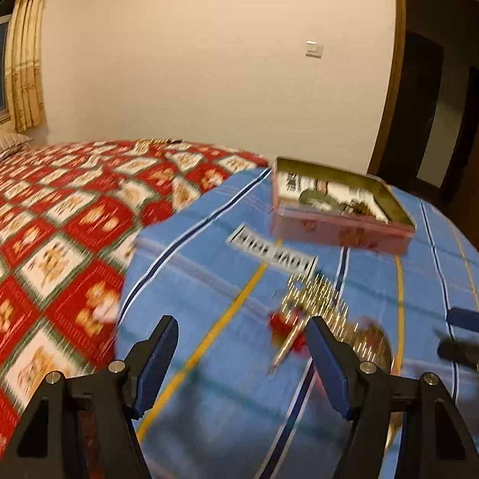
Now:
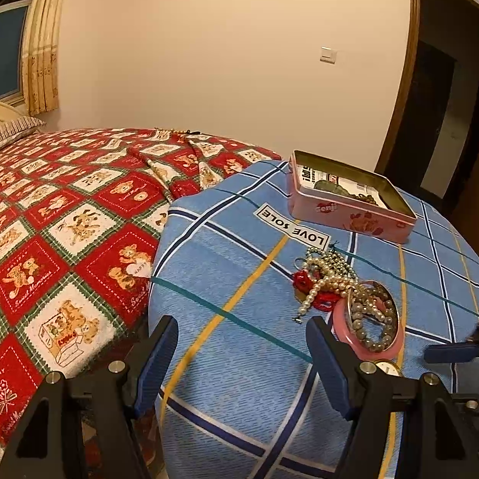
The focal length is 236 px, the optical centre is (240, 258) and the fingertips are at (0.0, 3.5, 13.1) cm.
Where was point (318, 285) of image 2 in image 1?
[298, 327]
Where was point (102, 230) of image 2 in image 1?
[70, 268]
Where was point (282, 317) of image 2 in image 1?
[254, 369]
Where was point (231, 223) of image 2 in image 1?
[199, 257]
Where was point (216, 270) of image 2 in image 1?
[180, 316]
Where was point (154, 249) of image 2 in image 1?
[120, 289]
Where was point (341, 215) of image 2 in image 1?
[329, 232]
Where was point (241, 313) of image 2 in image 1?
[206, 369]
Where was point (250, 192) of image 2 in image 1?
[224, 214]
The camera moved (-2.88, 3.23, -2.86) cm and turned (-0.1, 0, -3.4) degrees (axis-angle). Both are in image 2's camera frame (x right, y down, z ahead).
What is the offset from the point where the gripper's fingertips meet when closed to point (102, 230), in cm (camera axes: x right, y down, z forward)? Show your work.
Match in image 1: (70, 268)
Lens distortion: too large to triangulate
Estimated depth ≈ 24.7 cm
Right of the camera ≈ -16.6 cm
Down from the camera ≈ -3.4 cm
Offset = (right, down, depth) - fingertips = (-16.6, -3.4, 24.7) - (0.0, 3.5, 13.1) = (-16.6, -6.9, 11.6) cm
Is that point where the fingertips would close? no
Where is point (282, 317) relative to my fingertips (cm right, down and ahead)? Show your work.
Match in image 1: (254, 369)
Lens distortion: too large to triangulate
Estimated depth ≈ 18.1 cm
Right of the camera ≈ 3.3 cm
Down from the camera ≈ 4.7 cm
Offset = (right, down, depth) - fingertips = (3.3, 4.7, 18.1) - (0.0, 3.5, 13.1) = (3.3, 1.2, 5.0) cm
Is that point where the fingertips would close? no
